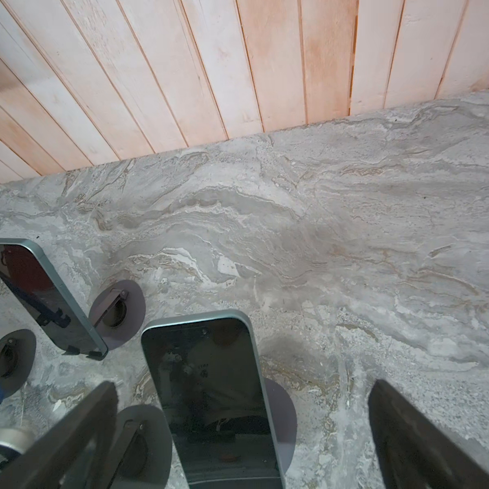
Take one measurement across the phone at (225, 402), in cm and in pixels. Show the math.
Real span ≈ 7.2 cm
Endpoints: (165, 416), (265, 394)
Span in the image = √((265 − 165)² + (416 − 394)²) = 102 px
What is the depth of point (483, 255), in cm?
27.8
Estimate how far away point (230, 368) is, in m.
0.171
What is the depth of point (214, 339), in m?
0.165
